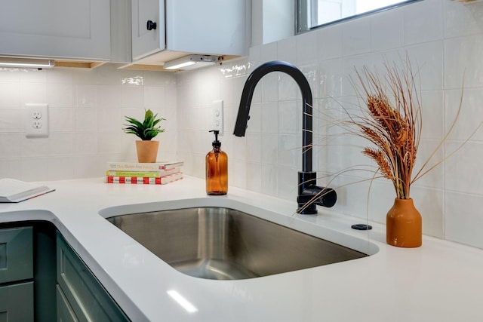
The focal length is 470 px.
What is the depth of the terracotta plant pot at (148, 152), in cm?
200.6
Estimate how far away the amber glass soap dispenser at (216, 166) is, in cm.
161.8
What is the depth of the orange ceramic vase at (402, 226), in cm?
94.6
